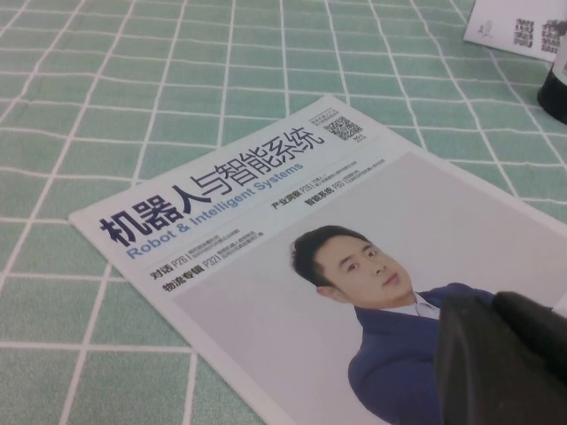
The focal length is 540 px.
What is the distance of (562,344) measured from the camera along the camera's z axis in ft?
0.295

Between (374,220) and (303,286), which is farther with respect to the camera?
(374,220)

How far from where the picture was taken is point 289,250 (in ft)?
0.978

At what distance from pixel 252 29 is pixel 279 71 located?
8.5 cm

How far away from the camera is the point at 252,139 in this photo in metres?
0.379

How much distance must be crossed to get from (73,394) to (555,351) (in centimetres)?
19.8

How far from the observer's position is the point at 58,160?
344mm

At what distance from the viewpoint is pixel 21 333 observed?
0.811 ft

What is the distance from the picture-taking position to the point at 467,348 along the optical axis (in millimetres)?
91

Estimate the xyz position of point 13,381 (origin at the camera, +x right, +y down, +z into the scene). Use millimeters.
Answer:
(-112, 69, 229)

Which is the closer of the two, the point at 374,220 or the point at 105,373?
the point at 105,373

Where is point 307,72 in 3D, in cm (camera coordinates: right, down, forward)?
(2.5, -12.7, 46.3)

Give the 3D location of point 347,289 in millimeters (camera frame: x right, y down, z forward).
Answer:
(36, 36, 279)

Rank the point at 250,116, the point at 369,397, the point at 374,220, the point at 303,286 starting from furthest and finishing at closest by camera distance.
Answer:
the point at 250,116 → the point at 374,220 → the point at 303,286 → the point at 369,397

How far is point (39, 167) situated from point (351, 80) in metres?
0.258

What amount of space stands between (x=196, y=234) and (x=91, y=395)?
10.5 cm

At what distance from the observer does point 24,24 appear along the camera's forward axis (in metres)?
0.484

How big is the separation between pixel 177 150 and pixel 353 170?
119 millimetres

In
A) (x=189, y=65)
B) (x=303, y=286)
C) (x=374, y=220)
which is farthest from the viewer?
(x=189, y=65)

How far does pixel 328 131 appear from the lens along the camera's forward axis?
39.4 centimetres

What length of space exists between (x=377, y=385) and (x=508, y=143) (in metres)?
0.240

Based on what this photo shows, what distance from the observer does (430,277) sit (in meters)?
0.289
